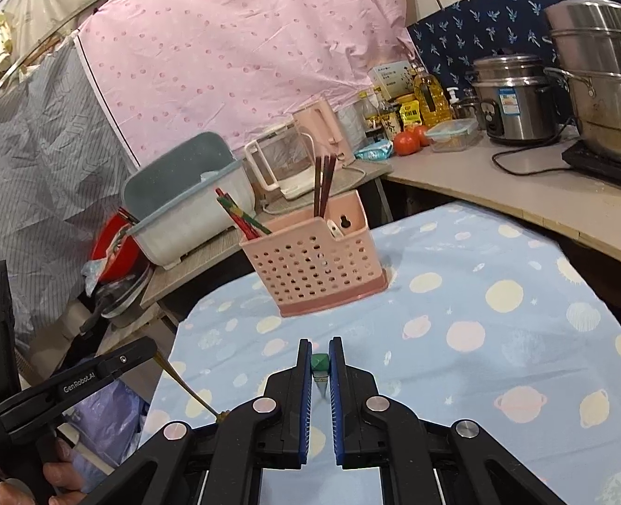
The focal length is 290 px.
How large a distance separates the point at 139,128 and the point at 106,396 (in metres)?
0.99

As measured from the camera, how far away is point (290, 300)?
0.46 meters

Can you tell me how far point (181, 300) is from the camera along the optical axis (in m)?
0.79

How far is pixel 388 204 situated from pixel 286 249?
0.57m

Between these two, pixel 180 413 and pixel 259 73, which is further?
pixel 259 73

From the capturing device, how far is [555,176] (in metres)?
0.42

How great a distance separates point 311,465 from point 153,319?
73.9 cm

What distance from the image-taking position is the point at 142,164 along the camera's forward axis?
910 millimetres

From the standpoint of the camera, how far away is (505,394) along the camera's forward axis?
206 millimetres

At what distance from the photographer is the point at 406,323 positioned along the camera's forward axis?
351mm

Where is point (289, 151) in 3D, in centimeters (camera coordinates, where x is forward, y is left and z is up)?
(107.6, 8.4, 39.0)

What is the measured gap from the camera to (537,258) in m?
0.33

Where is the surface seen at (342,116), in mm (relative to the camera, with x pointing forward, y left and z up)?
(1110, -127, 567)

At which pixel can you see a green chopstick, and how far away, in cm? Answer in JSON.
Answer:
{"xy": [320, 366], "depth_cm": 11.5}

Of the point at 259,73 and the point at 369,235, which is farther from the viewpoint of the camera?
the point at 259,73

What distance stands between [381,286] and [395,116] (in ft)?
2.85

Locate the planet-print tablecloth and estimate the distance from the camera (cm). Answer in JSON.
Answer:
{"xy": [483, 337], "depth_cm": 27.5}

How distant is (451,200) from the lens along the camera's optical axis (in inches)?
23.61

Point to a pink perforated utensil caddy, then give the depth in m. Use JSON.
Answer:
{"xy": [320, 263], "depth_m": 0.418}

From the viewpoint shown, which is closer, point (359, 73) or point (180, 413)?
point (180, 413)
